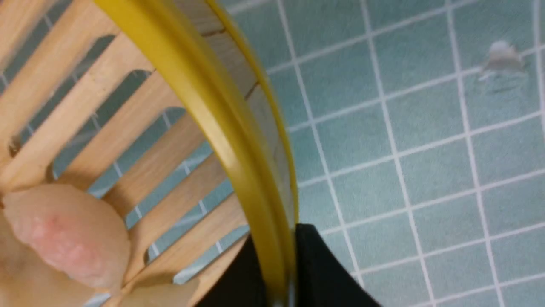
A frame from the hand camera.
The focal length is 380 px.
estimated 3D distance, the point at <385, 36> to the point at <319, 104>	59 mm.
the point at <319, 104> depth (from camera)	258 mm.
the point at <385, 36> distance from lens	243 mm.
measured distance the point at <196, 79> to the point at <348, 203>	224 mm.
